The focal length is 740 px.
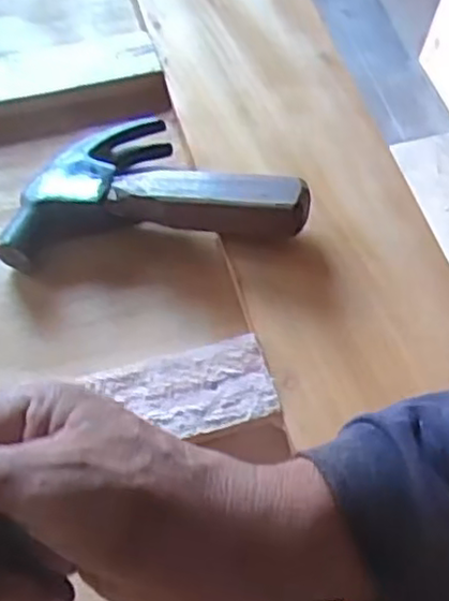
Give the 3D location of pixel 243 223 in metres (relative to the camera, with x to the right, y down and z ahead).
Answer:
(0.010, -0.040, 0.393)

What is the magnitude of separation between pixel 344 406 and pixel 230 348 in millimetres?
63

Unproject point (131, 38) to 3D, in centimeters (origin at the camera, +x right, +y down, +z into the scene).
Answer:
(-6.0, -17.0, 50.4)

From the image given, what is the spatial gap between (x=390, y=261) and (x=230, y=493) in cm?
19.4

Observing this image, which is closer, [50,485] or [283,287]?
[50,485]

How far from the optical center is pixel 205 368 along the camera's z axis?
14.20 inches

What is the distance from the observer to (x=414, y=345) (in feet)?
1.201

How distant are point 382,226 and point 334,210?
2.8 centimetres

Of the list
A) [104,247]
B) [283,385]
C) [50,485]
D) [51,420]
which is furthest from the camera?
[104,247]

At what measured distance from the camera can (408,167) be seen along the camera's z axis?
5.644 ft

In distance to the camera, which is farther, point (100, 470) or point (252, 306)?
point (252, 306)

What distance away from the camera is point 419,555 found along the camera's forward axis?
251 mm

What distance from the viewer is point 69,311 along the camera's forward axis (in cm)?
39.8

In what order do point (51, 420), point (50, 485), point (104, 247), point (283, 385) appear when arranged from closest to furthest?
point (50, 485) < point (51, 420) < point (283, 385) < point (104, 247)

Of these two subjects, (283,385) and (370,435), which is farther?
(283,385)

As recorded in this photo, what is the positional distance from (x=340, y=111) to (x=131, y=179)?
0.137 m

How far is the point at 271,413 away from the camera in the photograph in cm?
34.8

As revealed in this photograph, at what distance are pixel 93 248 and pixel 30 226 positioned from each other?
34 millimetres

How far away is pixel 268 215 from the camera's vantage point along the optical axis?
0.385m

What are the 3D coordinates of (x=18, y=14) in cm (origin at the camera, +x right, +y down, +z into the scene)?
(-13.9, -19.4, 53.7)

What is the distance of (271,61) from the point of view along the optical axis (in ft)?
1.602

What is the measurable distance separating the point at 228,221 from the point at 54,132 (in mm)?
142

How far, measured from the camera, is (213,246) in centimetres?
40.8
